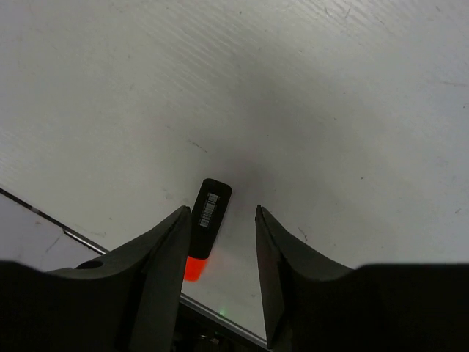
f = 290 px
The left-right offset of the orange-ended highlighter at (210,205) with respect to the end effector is 0.5 inches left.
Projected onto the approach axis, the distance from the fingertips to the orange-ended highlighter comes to 1.8 inches.
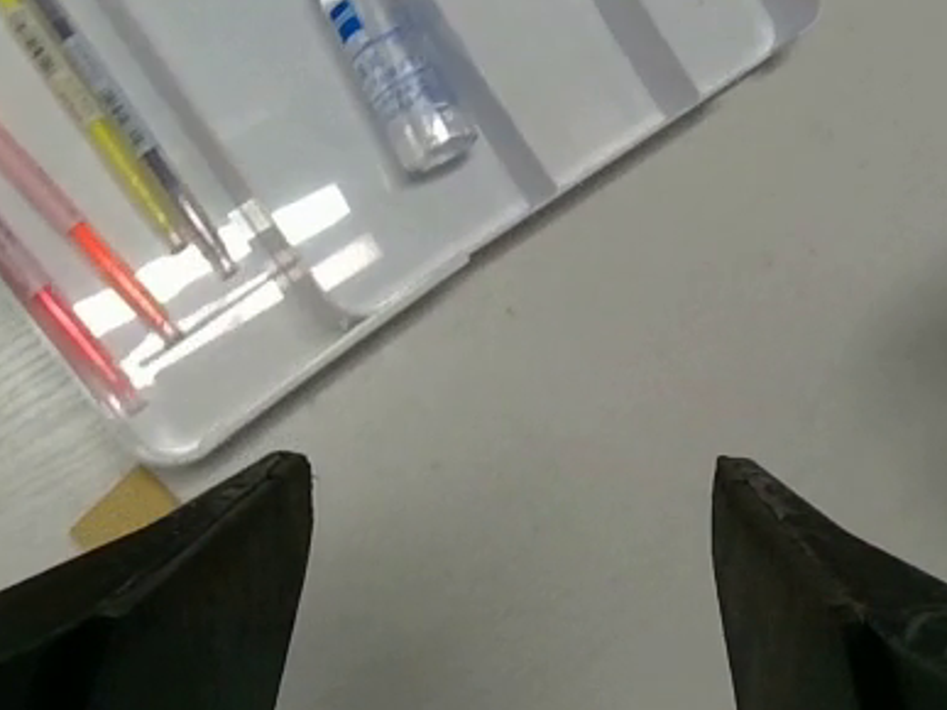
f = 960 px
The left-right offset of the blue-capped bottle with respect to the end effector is 2.1 inches left.
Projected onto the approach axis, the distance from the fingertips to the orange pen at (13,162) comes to 7.4 inches.
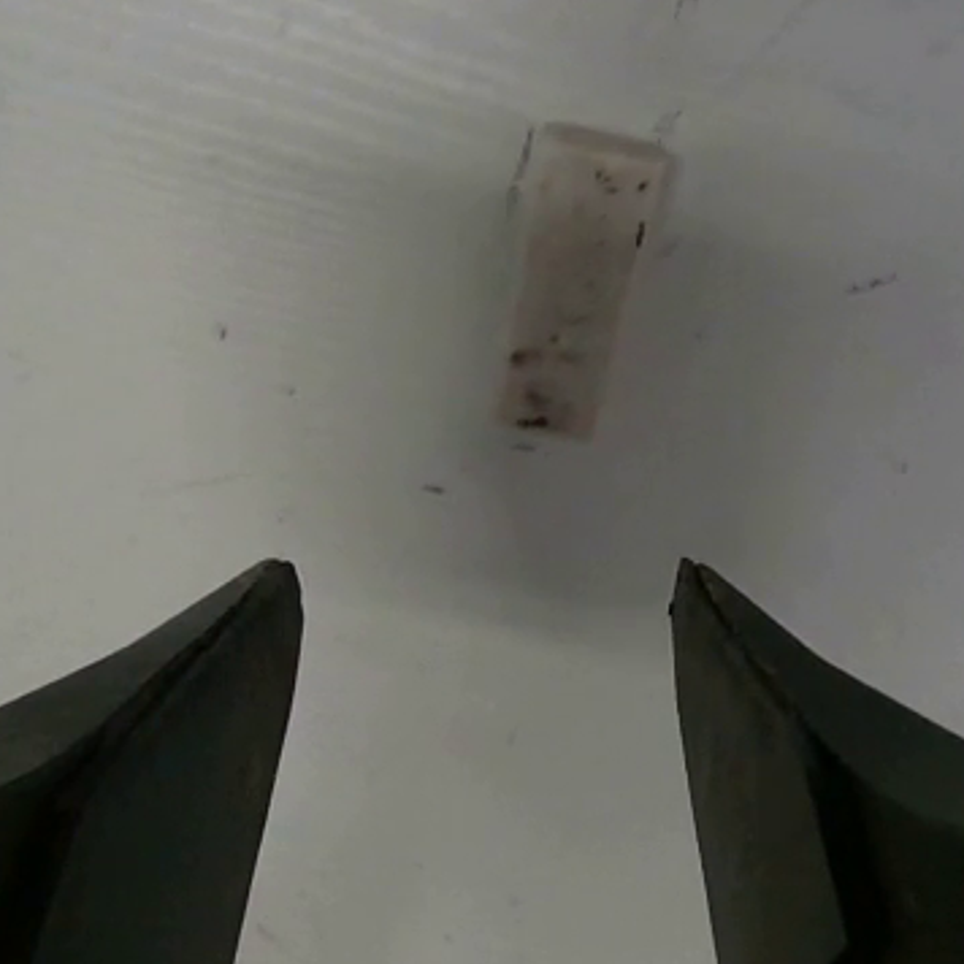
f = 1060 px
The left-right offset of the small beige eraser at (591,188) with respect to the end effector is 0.7 inches right.
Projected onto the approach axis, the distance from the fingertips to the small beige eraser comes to 2.7 inches.
